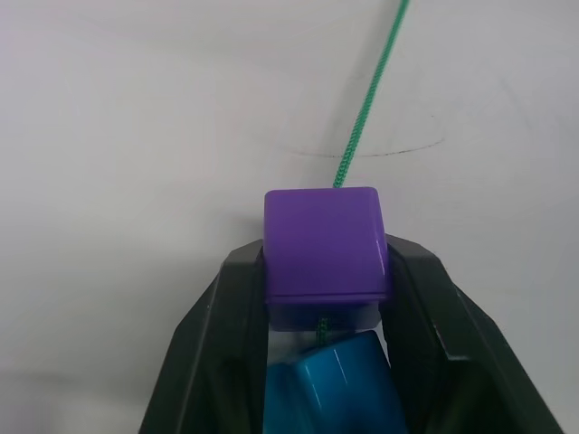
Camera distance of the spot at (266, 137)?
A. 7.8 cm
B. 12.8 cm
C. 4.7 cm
B.
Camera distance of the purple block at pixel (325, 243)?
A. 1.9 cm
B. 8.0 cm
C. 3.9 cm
B.
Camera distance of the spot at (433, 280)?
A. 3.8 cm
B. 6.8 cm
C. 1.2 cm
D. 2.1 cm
B.
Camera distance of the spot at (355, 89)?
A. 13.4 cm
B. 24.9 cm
A.
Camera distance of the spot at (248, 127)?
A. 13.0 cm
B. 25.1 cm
A.
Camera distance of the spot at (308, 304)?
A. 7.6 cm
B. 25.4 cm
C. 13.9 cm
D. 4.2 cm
A.
